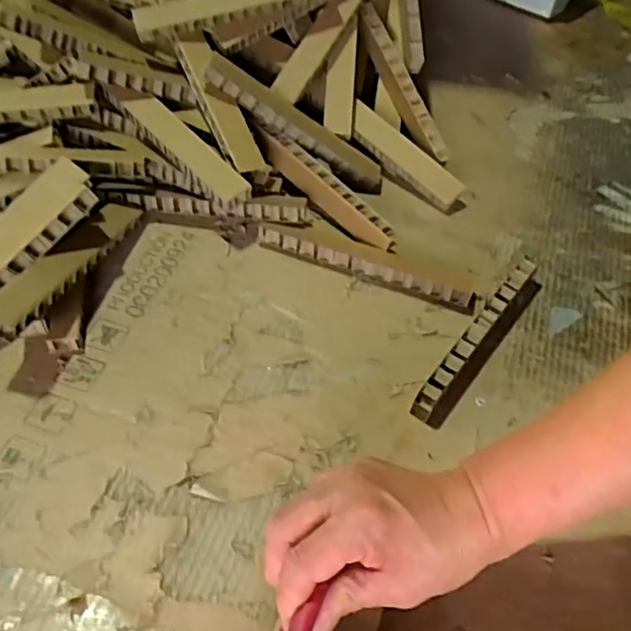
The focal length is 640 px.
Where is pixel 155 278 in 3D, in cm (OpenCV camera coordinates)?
(-14.1, -3.3, 56.9)

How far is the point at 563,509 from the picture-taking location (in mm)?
345

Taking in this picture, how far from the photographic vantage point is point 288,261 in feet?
1.957

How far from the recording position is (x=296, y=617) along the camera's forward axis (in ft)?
1.141

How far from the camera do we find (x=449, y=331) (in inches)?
21.99

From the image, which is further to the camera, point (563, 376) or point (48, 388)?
point (563, 376)

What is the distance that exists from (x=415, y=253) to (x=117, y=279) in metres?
0.274

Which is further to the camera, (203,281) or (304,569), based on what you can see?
(203,281)

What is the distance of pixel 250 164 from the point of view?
592mm

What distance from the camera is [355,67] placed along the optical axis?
708 millimetres

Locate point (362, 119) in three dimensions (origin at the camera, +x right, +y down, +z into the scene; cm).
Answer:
(4.9, -20.5, 67.3)

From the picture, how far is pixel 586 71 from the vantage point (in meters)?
0.870

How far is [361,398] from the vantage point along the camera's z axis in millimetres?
509

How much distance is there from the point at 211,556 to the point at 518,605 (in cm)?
20.4

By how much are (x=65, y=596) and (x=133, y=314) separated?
22.7 cm

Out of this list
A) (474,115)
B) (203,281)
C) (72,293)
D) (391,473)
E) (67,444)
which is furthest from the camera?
(474,115)

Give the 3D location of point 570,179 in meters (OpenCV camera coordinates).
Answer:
(0.288, -0.154, 0.729)

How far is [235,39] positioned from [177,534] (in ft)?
1.509

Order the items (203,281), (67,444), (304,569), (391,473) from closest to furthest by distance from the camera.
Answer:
(304,569), (391,473), (67,444), (203,281)

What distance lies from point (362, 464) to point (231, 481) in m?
0.110

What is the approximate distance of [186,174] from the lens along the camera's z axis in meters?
0.592

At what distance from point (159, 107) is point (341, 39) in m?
0.212

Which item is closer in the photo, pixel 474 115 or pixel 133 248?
pixel 133 248
